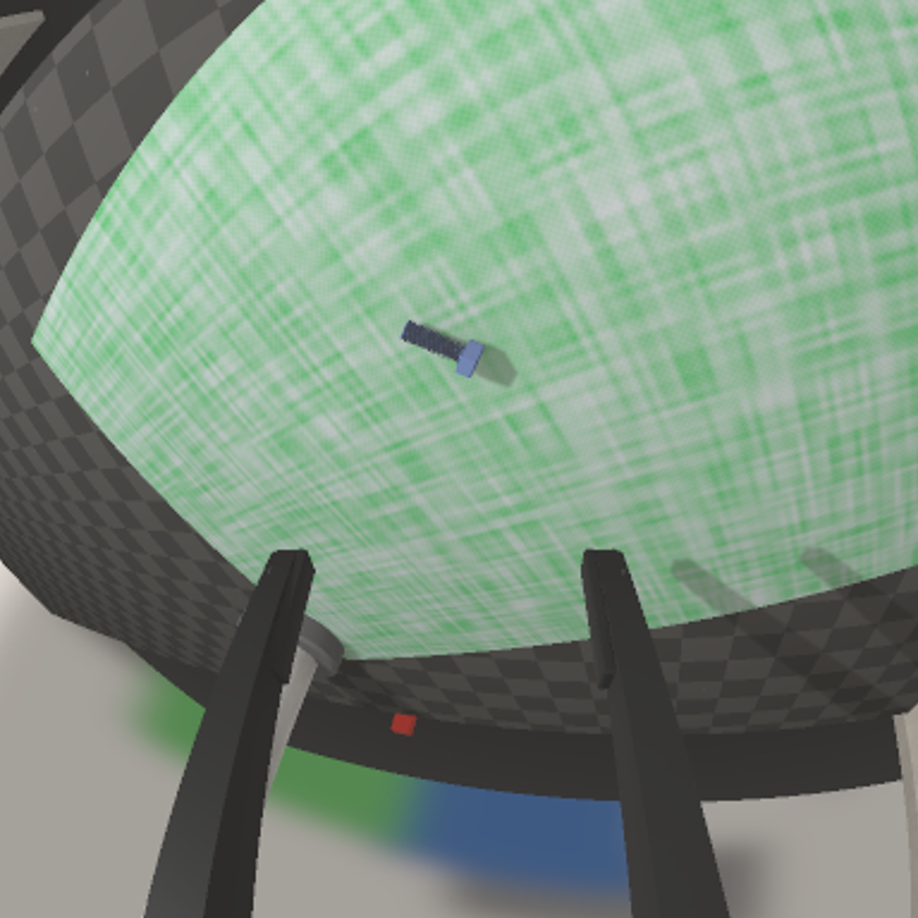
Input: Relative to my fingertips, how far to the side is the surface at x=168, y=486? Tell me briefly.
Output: It comes to 0.200 meters to the left.
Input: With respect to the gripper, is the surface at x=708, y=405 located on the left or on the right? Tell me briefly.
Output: My answer: right.
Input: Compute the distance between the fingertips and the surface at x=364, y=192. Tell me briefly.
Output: Looks like 0.120 meters.
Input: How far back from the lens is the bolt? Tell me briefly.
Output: The bolt sits about 0.177 meters away.
